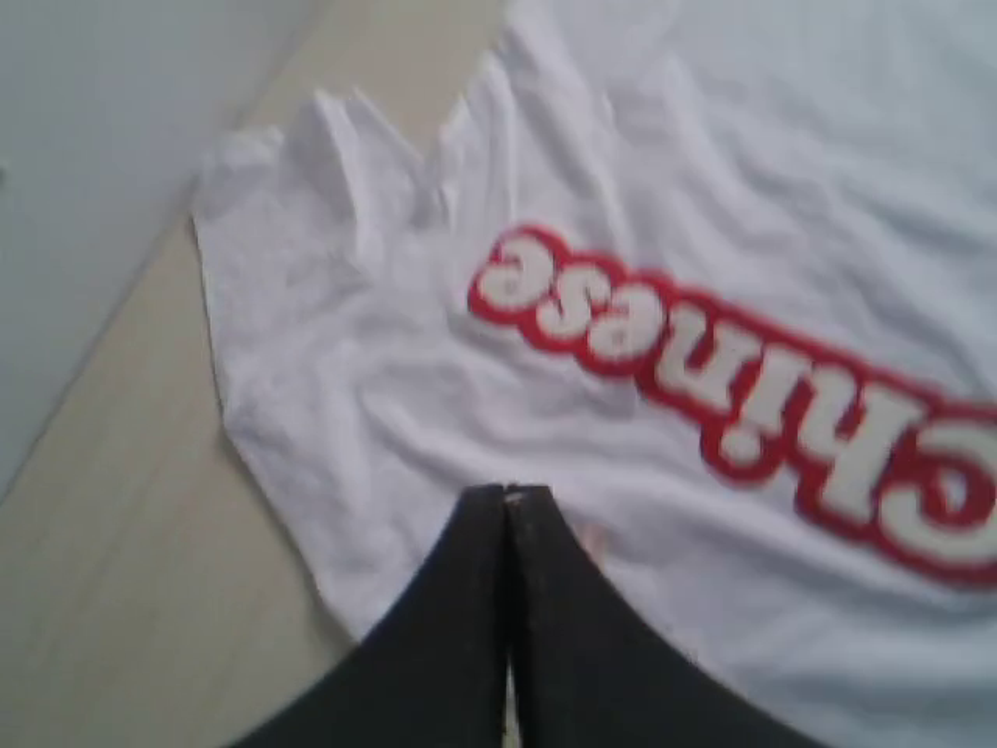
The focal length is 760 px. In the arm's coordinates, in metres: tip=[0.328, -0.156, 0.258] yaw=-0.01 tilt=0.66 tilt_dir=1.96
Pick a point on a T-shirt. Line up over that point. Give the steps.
T-shirt: pixel (676, 281)
Where the gripper would land: (660, 533)
Gap right in the picture ≈ 0.015 m
Gap up in the picture ≈ 0.131 m
Picture right, in the arm's axes = (cos(yaw), sin(yaw)) = (cos(-0.01), sin(-0.01)) = (1.000, -0.010)
Picture up, in the arm's axes = (-sin(yaw), cos(yaw)) = (0.010, 1.000)
Move = gap right × picture right + gap up × picture up = 0.015 × (1.000, -0.010) + 0.131 × (0.010, 1.000) = (0.016, 0.131) m
Goal = tip + move = (0.328, -0.156) + (0.016, 0.131) = (0.344, -0.025) m
Distance to move = √(0.016² + 0.131²) = 0.132 m
Lined up already (within 0.02 m)? 0.132 ≥ 0.02, so no
